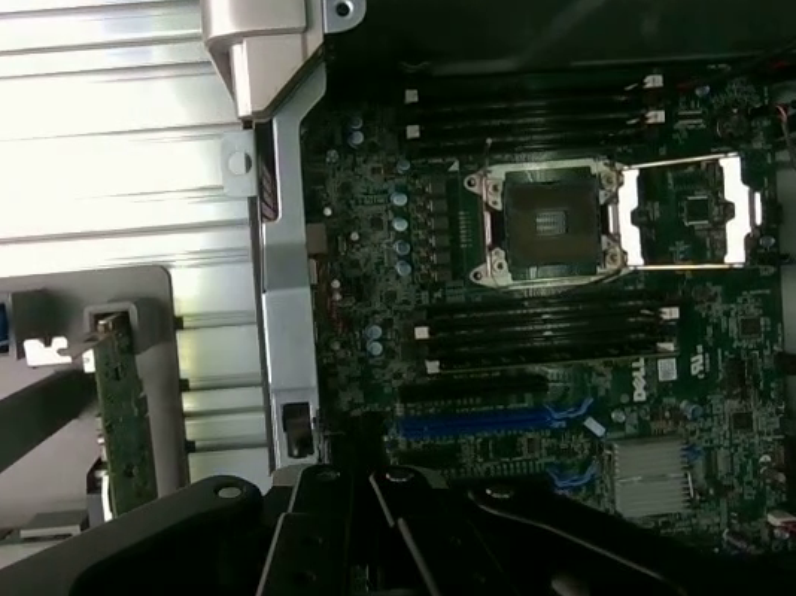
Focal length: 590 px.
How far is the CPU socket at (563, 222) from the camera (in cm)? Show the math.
Physical span: about 8.1 cm
Endpoints: (483, 227), (617, 219)
Span in pixels = sqrt((617 - 483)^2 + (227 - 219)^2) = 134 px
Distance from the camera = focal length * physical span / span in pixels = 590 * 8.1 / 134 = 35.7 cm
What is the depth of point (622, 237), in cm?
34.6
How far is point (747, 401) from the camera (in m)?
0.36
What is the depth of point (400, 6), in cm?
21.6
